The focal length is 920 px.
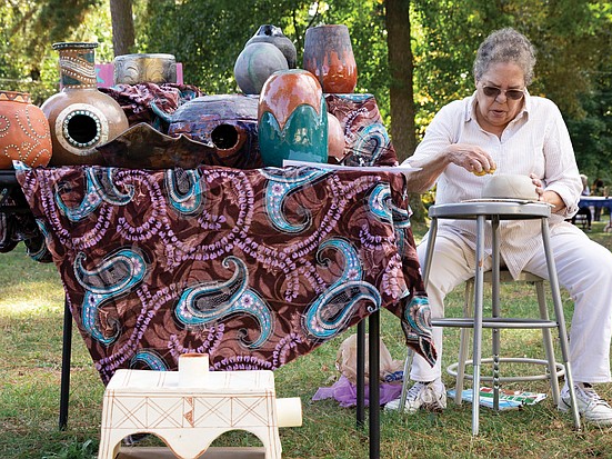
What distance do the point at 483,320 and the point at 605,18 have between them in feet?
45.1

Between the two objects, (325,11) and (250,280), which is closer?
(250,280)

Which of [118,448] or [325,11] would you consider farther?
[325,11]

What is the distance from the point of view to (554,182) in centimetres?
366

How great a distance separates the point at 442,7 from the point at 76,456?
14854 millimetres

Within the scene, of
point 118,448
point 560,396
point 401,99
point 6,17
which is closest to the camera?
point 118,448

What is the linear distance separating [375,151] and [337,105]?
0.21 meters

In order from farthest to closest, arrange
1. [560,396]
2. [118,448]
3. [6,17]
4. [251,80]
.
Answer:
[6,17] > [560,396] > [251,80] > [118,448]

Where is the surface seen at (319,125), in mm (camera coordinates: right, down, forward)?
(38, -296, 2615)

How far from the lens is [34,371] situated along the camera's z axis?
4514 millimetres

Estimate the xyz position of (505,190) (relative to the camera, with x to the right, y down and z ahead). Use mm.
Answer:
(724, -141, 3335)

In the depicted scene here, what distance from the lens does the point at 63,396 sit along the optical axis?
3312mm

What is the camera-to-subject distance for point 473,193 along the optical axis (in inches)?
146

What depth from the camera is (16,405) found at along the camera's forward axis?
12.1 ft

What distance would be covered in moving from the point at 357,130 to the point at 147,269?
96 centimetres

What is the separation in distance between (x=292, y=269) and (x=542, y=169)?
165cm

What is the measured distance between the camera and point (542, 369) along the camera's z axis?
14.8 ft

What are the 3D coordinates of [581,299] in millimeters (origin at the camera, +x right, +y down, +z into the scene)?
(1047, 266, 3498)

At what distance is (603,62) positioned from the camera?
58.4 ft

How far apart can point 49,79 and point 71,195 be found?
102ft

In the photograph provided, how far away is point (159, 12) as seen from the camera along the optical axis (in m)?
16.2

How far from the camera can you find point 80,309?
2433mm

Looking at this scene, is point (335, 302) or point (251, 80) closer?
point (335, 302)
